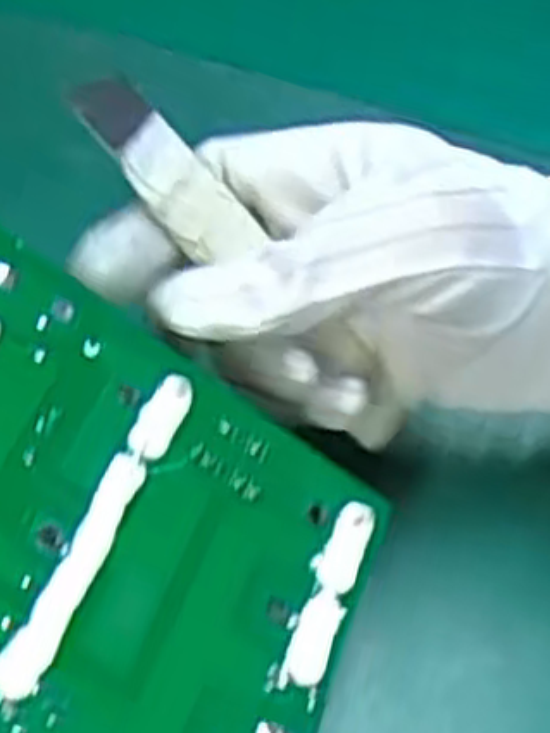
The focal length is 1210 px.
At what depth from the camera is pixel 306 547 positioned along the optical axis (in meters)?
0.272

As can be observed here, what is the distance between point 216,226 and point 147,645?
0.371ft

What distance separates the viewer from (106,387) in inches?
10.26

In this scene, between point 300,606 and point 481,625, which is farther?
point 481,625

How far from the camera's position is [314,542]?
273mm

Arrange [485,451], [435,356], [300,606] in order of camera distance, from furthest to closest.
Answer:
1. [485,451]
2. [435,356]
3. [300,606]

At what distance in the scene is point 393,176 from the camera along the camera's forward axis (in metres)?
0.301

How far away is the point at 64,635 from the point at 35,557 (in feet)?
0.053

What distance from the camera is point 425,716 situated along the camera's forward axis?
0.329 m

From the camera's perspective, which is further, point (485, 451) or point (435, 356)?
point (485, 451)

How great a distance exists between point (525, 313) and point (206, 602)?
0.108 m

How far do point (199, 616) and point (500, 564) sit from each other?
0.137 meters

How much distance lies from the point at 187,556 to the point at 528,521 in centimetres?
14.8

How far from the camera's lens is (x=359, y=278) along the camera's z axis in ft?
0.947

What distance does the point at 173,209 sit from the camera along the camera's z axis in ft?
0.987

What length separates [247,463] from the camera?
27.3 centimetres

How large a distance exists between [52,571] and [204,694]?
0.039 meters

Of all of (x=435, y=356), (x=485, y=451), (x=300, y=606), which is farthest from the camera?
(x=485, y=451)

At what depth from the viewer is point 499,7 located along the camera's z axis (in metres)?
0.756

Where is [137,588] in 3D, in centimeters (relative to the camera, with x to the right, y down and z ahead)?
(-2.8, 4.5, 24.5)

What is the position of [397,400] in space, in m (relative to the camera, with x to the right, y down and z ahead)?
(0.034, 0.010, 0.346)

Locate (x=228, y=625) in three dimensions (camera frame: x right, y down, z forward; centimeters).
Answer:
(-1.0, 5.4, 25.4)

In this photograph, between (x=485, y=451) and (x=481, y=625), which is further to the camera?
(x=485, y=451)
